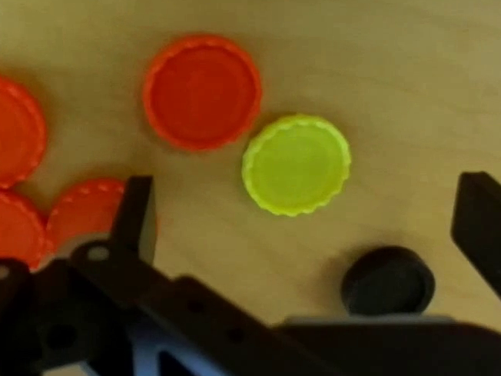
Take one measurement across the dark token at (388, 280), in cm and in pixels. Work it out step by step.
Physical size ≈ 3.1 cm
Endpoints: (342, 280), (434, 280)
Size in pixels = 434 − 342 = 92 px
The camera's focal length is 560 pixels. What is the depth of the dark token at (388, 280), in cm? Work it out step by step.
Distance = focal length × physical size / size in pixels = 560 × 3.1 / 92 = 18.9 cm
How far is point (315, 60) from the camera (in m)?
0.155
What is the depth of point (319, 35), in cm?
15.2
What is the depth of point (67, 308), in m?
0.111
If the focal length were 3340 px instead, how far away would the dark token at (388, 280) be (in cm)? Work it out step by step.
Distance = focal length × physical size / size in pixels = 3340 × 3.1 / 92 = 112.5 cm
